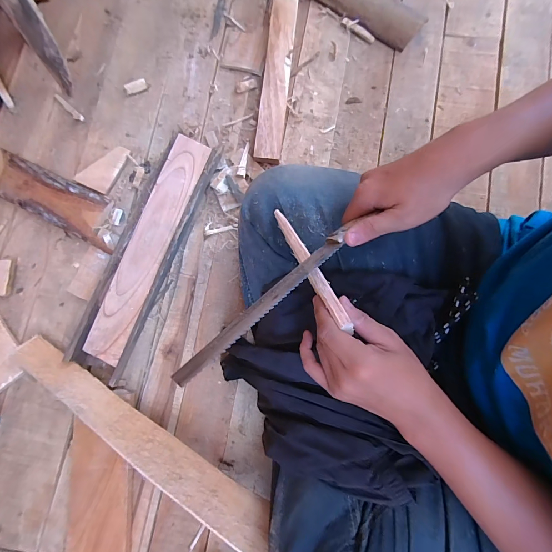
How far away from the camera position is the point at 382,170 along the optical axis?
30.3 centimetres

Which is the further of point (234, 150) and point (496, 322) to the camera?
point (234, 150)

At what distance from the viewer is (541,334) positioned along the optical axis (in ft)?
0.845

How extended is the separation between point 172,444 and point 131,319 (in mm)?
198

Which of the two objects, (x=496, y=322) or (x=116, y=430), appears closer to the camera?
(x=496, y=322)

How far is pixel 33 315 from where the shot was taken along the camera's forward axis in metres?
0.549

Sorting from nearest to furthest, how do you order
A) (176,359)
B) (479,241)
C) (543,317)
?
(543,317)
(479,241)
(176,359)

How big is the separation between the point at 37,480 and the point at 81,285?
0.318 m

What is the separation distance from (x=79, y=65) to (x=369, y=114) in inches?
23.31

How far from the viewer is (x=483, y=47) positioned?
24.40 inches

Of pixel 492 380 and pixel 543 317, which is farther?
pixel 492 380

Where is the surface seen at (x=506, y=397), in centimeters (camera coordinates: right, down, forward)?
(21.9, 11.6, 30.0)

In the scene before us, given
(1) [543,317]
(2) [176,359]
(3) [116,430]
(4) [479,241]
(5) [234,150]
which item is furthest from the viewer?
(5) [234,150]

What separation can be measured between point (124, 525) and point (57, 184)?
57.2cm

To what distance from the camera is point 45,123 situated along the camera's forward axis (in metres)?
0.623

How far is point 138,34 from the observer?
2.140 ft

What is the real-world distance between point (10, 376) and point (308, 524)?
51.6cm

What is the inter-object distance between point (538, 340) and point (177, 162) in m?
0.525

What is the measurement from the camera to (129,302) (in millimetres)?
504

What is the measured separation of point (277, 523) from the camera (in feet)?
1.141

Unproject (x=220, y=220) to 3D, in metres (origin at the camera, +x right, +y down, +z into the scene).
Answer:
(-0.102, -0.102, 0.575)

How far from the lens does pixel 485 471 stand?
10.54 inches

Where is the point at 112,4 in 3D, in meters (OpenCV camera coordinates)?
(-0.344, -0.571, 0.663)
